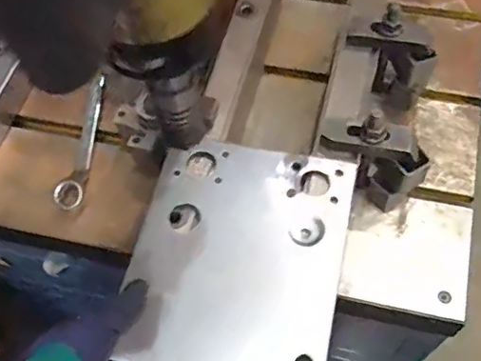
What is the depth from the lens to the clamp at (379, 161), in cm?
58.7
